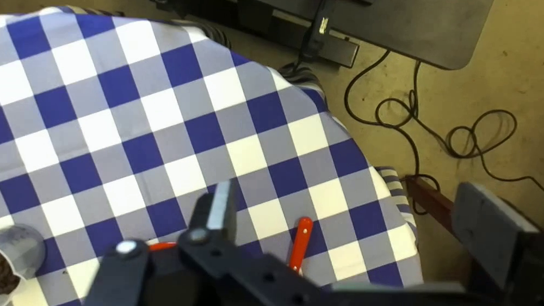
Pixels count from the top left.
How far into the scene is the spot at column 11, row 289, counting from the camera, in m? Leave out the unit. 0.458
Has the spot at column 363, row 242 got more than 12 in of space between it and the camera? yes
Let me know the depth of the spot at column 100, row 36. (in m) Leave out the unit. 0.476
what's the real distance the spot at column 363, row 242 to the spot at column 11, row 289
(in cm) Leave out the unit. 42.6
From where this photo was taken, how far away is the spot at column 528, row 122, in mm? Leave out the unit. 1269
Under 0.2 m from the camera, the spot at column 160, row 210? no
